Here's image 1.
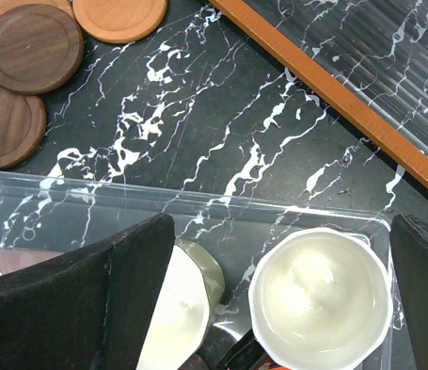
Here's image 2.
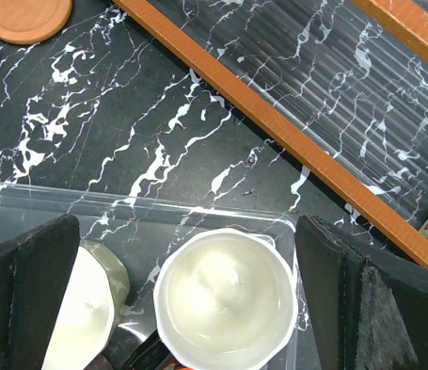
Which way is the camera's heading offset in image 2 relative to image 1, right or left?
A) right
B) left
A
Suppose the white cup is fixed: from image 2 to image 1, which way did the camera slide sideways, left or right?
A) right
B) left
B
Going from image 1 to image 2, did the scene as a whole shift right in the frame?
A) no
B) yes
A
